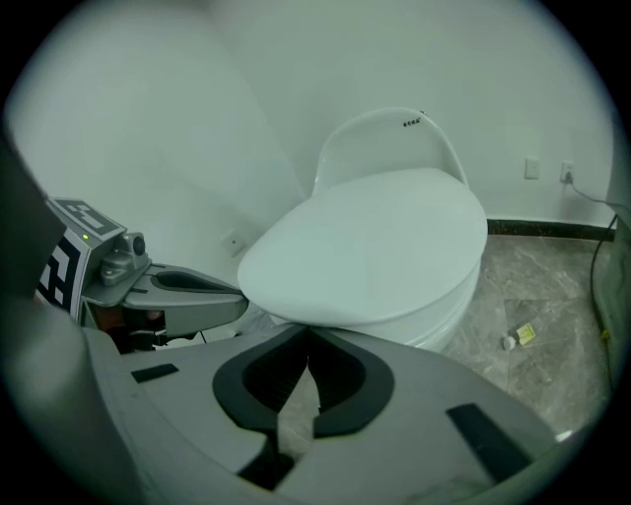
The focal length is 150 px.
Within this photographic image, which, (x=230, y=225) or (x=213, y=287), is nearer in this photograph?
(x=213, y=287)

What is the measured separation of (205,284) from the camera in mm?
121

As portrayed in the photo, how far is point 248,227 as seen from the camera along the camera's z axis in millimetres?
666

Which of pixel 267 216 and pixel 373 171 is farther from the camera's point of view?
pixel 267 216

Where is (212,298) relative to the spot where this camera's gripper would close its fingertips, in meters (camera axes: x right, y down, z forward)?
(-0.071, -0.017, -0.007)

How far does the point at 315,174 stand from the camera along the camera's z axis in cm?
80.9

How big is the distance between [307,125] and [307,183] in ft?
1.092

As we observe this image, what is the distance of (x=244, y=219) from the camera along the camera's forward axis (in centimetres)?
64.9

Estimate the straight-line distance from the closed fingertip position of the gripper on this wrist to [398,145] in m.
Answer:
0.446

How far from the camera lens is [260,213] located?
0.712 meters

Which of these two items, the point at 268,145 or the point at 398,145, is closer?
the point at 398,145

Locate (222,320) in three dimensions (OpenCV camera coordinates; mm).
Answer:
(-73, 55, 103)

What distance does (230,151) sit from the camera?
0.574 meters

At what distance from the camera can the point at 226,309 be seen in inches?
4.12

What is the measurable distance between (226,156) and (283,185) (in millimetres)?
339

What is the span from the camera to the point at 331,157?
0.415 metres

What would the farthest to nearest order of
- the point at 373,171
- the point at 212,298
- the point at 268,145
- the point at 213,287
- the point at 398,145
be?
the point at 268,145, the point at 373,171, the point at 398,145, the point at 213,287, the point at 212,298

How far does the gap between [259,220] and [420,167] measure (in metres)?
0.675

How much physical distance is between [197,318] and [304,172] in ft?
2.993

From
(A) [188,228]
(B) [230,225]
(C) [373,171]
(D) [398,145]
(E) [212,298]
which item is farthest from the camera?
(B) [230,225]

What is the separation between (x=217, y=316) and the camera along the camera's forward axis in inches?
3.90

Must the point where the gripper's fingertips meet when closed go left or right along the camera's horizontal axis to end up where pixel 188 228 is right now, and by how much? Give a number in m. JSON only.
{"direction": "left", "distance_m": 0.483}

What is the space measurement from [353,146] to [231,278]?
0.686 metres

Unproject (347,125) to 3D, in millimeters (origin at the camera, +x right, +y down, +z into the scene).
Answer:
(100, -370, 355)

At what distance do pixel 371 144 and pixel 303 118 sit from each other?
0.532 metres

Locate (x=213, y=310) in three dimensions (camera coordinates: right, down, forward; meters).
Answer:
(-0.075, 0.044, 0.096)
